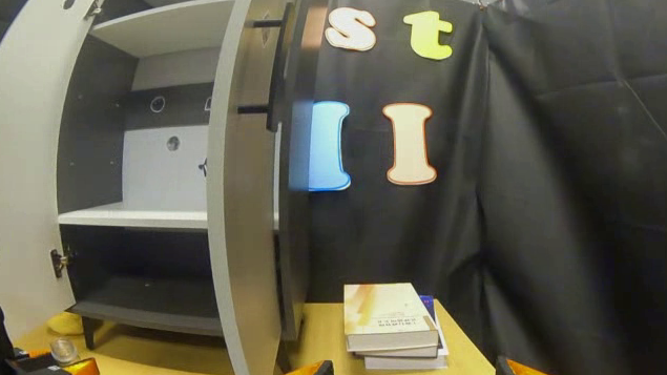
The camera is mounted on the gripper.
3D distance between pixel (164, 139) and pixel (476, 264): 107 centimetres.
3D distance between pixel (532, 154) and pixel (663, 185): 45 centimetres.
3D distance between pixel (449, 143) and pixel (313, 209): 53 centimetres.
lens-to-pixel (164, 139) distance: 80 centimetres.
